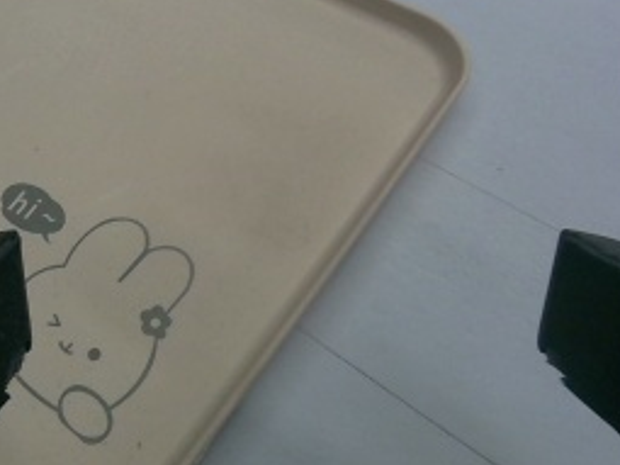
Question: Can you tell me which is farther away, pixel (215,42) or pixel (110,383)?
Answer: pixel (215,42)

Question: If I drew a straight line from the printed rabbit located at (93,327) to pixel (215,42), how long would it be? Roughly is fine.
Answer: about 6 inches

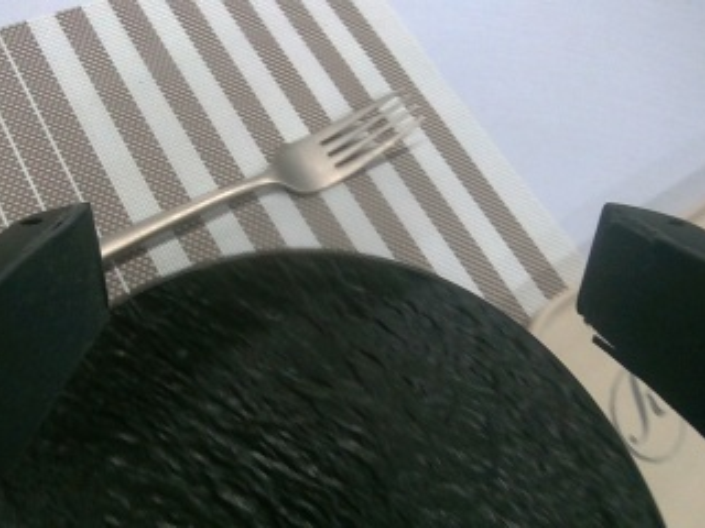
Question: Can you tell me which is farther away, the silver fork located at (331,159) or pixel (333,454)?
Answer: the silver fork located at (331,159)

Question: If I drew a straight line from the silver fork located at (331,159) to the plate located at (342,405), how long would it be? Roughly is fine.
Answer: about 4 inches

